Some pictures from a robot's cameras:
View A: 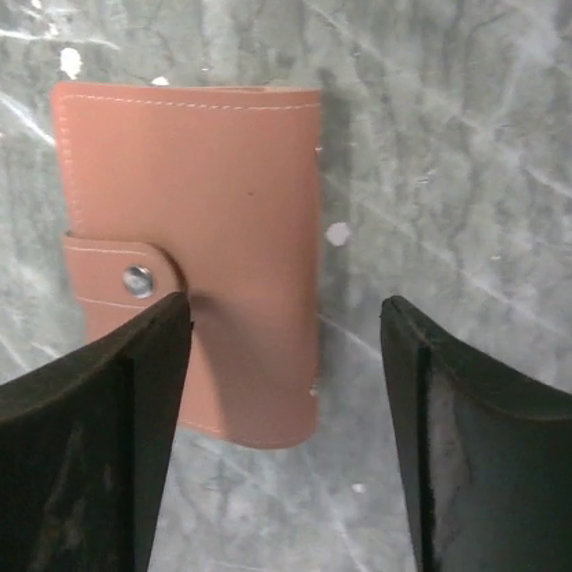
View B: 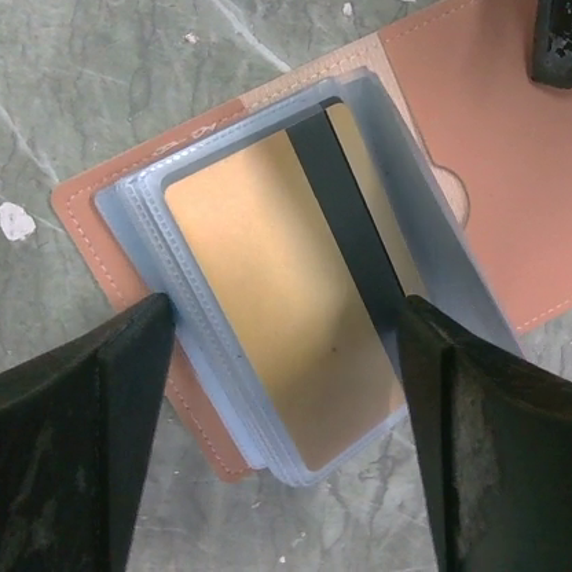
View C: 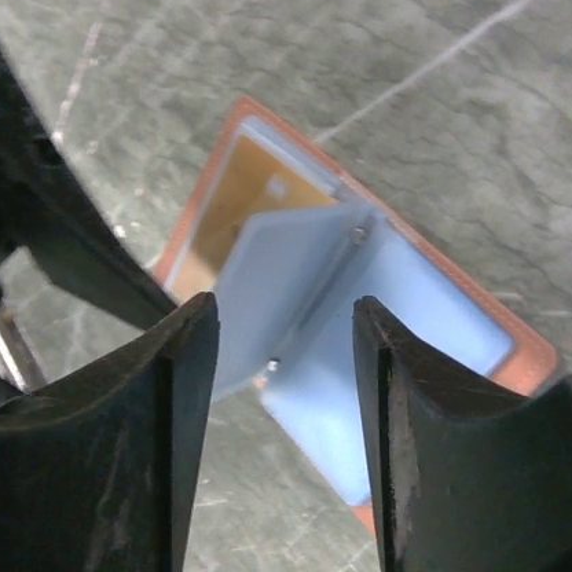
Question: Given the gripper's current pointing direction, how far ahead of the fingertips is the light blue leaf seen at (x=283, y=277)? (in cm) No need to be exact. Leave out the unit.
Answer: 3

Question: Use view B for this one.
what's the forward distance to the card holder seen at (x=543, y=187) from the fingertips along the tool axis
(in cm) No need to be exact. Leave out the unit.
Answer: 4

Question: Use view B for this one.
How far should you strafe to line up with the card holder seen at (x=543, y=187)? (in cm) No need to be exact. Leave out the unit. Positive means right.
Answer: +8

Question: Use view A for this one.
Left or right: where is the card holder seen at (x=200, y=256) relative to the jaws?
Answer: left

